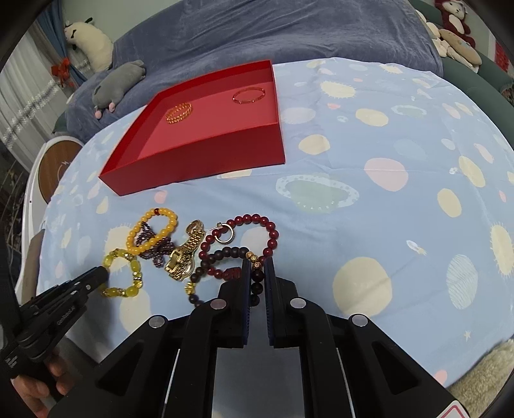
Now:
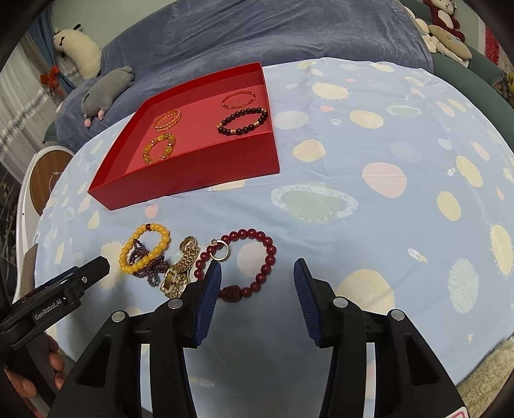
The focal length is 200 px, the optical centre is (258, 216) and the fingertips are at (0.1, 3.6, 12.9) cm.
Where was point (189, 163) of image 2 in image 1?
[199, 151]
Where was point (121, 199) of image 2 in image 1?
[131, 185]
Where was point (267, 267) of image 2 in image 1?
[269, 251]
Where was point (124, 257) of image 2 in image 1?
[131, 239]
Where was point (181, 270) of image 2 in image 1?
[186, 251]
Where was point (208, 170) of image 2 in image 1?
[216, 159]
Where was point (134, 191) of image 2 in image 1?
[143, 177]
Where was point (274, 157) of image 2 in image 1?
[280, 148]
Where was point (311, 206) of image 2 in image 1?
[313, 195]
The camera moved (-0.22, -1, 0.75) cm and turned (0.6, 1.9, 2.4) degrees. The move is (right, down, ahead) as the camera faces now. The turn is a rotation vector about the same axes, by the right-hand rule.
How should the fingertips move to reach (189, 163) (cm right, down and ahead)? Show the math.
Same point in image 1: (199, 151)
Lens distortion: small
Corrected for the turn = (199, 151) rotated by (-0.6, -1.9, -2.4) degrees = (189, 155)
Shift in y = 155 − 163 = -8 px, too small to triangulate
Depth by eye ≈ 17.0 cm
Right of the camera ≈ -6.3 cm
Down from the camera ≈ -4.8 cm
Offset = (right, down, depth) − fingertips = (-6.3, -4.8, 17.0) − (0.1, 3.6, 12.9) = (-6.4, -8.4, 4.1) cm
If I closed now, would that point be between the fingertips? no
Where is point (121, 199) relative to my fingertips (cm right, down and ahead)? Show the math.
Same point in image 1: (131, 185)
Lens distortion: too large to triangulate
Depth by eye ≈ 20.7 cm
Right of the camera ≈ -17.0 cm
Down from the camera ≈ -2.1 cm
Offset = (right, down, depth) − fingertips = (-17.0, -2.1, 20.7) − (0.1, 3.6, 12.9) = (-17.1, -5.7, 7.8) cm
If I closed now, would that point be between the fingertips? no
